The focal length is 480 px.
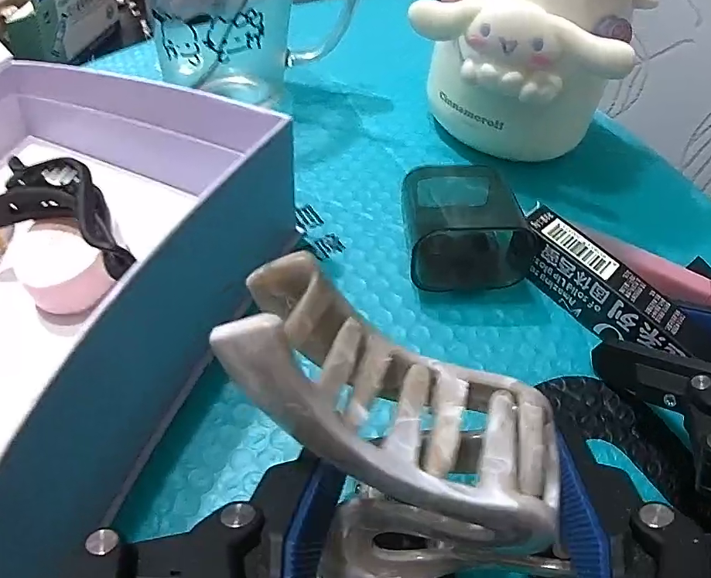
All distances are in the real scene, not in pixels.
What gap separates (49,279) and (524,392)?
0.17m

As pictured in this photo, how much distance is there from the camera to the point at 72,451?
0.10 metres

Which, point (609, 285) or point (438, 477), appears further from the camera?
point (609, 285)

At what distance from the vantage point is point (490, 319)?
0.18 meters

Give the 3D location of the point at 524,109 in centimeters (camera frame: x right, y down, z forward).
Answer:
(7.6, -8.5, 20.1)

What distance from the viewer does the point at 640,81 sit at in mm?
344

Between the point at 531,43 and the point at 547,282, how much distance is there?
101 mm

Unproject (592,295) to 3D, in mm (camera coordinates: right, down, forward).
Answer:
(90, 2, 166)

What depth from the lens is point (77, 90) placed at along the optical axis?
0.20m

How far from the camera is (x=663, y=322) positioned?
0.15m

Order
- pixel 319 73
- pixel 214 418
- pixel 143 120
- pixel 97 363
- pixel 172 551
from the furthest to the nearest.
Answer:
1. pixel 319 73
2. pixel 143 120
3. pixel 214 418
4. pixel 97 363
5. pixel 172 551

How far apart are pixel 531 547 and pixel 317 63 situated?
12.32 inches

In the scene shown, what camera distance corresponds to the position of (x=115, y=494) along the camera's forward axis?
125 millimetres

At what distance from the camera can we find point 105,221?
0.16 meters

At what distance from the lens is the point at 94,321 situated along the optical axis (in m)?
0.10

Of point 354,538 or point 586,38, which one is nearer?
point 354,538

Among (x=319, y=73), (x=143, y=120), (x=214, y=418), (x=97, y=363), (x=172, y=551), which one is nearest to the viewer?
(x=172, y=551)

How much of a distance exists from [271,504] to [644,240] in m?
0.22

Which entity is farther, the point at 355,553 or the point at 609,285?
the point at 609,285

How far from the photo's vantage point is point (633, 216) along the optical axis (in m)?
0.22

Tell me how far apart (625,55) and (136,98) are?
0.689ft

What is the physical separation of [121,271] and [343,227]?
97mm

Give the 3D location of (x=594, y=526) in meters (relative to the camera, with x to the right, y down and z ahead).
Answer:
(0.041, 0.042, 0.068)
